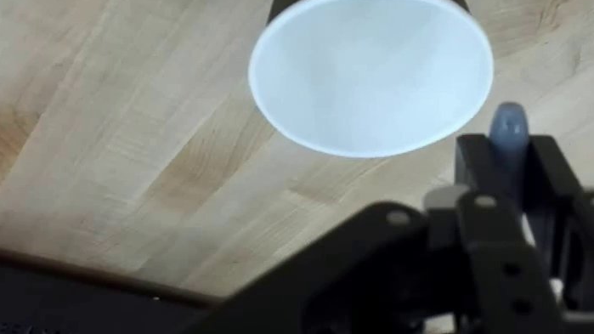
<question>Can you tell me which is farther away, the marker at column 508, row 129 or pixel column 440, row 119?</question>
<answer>Pixel column 440, row 119</answer>
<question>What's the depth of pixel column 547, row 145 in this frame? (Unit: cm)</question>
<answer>15.1 cm</answer>
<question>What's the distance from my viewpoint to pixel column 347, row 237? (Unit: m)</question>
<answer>0.115 m</answer>
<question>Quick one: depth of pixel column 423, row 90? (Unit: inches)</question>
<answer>10.0 in</answer>
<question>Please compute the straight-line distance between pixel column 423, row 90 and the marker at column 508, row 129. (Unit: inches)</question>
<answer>4.1 in</answer>
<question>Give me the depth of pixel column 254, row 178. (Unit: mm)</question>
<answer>464 mm</answer>
